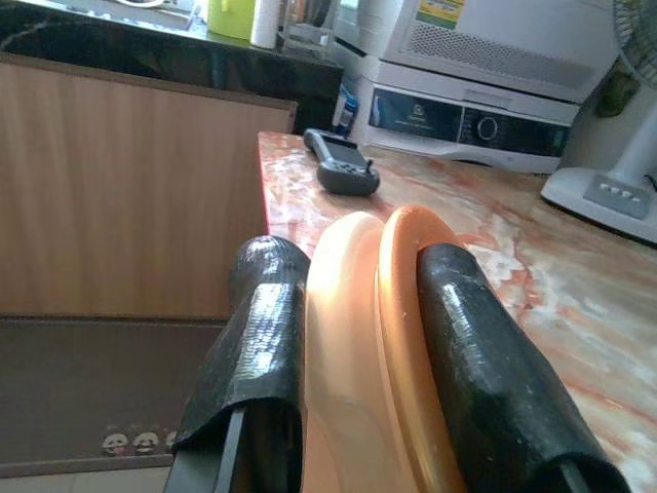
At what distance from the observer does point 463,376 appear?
0.060m

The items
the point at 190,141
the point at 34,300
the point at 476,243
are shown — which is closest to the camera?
the point at 476,243

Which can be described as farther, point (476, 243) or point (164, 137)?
point (164, 137)

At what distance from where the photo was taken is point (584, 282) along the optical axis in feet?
1.613

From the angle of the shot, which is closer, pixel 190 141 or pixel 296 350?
pixel 296 350

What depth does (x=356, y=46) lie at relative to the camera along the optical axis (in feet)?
2.906

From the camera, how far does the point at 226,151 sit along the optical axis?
2.999 feet

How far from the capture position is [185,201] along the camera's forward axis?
3.125 ft

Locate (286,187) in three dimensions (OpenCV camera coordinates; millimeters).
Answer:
(-56, -74, 533)

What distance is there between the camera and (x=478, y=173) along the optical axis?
30.64 inches

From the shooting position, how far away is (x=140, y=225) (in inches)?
37.79

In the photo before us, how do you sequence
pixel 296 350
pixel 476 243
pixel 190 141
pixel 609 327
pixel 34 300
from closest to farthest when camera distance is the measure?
pixel 296 350
pixel 609 327
pixel 476 243
pixel 190 141
pixel 34 300

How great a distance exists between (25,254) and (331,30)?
856mm

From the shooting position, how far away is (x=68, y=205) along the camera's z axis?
35.52 inches

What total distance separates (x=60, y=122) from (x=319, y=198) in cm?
62.2

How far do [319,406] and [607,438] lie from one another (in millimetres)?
312

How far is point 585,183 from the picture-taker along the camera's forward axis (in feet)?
2.353

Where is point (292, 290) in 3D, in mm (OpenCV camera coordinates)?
(-7, 9, 80)

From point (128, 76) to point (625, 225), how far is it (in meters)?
0.922

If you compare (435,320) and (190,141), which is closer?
(435,320)

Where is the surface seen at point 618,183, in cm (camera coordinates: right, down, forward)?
(50.9, -11.0, 72.9)

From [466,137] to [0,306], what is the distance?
115.0 cm
